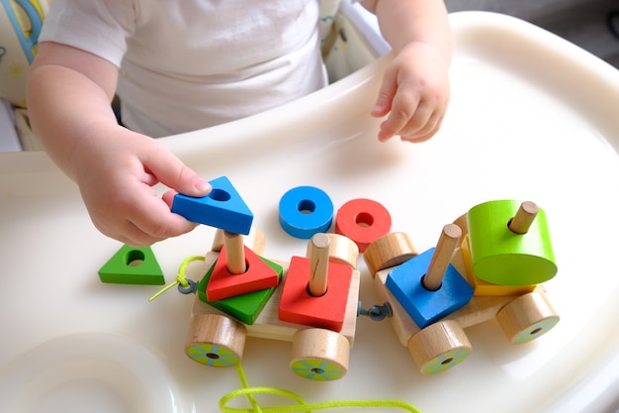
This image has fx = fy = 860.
Across, is the green cylinder block near (509, 246) bigger than 3cm?
Answer:
yes
Compared to 7.8cm, is the green square block near (243, 301) wider?
Answer:
no
How far is the green square block near (243, 301) to the blue square block near (423, 296)?
Answer:
11.9cm
